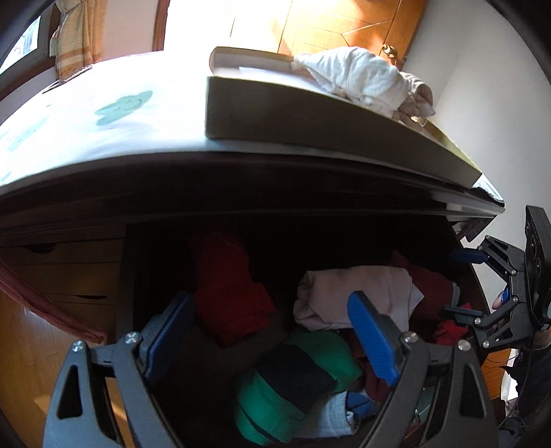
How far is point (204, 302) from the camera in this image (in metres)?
0.153

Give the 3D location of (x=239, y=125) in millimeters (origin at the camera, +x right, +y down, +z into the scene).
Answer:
(-18, -49, 98)

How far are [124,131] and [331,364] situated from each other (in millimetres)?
200

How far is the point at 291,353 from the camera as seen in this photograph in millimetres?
134

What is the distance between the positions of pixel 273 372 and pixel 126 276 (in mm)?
117

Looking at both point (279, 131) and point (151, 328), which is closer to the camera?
point (151, 328)

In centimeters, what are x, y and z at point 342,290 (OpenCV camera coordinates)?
(6.1, 5.9, 18.0)

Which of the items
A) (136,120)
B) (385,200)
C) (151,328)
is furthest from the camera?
(385,200)

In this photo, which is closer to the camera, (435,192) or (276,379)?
(276,379)

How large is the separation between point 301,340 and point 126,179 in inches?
6.30

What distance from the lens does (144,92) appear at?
128 millimetres

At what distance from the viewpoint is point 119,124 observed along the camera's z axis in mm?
90

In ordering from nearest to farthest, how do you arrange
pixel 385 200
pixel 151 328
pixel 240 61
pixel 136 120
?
pixel 151 328 < pixel 136 120 < pixel 385 200 < pixel 240 61

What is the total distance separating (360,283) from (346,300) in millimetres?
24

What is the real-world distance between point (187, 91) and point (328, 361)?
0.233 meters

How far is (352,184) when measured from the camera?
0.448 feet

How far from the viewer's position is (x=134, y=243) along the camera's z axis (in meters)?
0.123

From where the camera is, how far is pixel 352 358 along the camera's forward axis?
0.452 ft

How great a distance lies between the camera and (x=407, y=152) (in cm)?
13.2

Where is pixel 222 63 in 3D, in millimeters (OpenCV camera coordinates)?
(-69, -218, 220)

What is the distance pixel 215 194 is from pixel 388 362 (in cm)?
11.8

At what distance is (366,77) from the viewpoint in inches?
7.04

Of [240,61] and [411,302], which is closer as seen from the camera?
[411,302]
